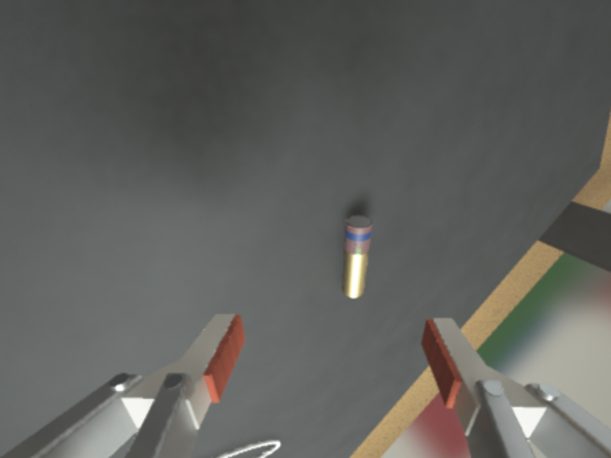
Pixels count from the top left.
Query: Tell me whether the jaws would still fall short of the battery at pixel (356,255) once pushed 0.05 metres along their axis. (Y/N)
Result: Y
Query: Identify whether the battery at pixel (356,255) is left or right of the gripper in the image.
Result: right
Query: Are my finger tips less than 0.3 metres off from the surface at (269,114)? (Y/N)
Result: Y
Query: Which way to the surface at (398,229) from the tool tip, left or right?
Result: right
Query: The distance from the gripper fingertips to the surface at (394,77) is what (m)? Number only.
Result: 0.145
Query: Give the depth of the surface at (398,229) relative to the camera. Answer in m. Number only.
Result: 0.229
